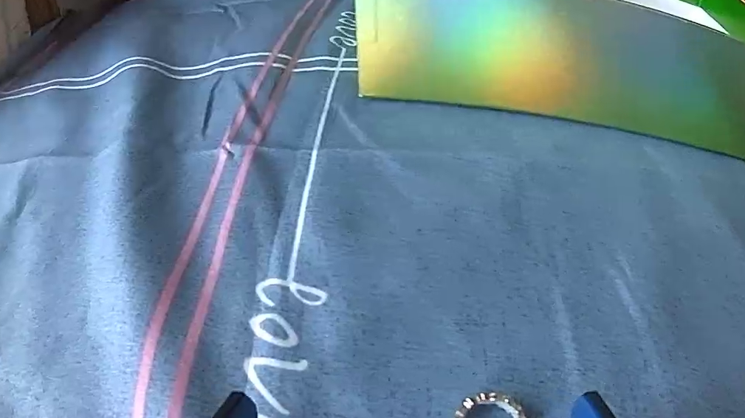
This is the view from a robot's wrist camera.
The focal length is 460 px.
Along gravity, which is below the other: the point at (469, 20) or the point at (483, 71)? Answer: The point at (483, 71) is lower.
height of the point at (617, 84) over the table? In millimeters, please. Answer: It's 29 mm up.
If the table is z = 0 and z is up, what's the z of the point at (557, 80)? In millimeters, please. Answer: Its height is 24 mm.
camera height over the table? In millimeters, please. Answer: It's 127 mm up.
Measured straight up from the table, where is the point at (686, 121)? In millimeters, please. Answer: Its height is 17 mm.
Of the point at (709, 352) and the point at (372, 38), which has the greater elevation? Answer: It's the point at (372, 38).
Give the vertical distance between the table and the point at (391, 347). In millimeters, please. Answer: Its height is 0 mm.
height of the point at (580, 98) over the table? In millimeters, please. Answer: Its height is 16 mm.
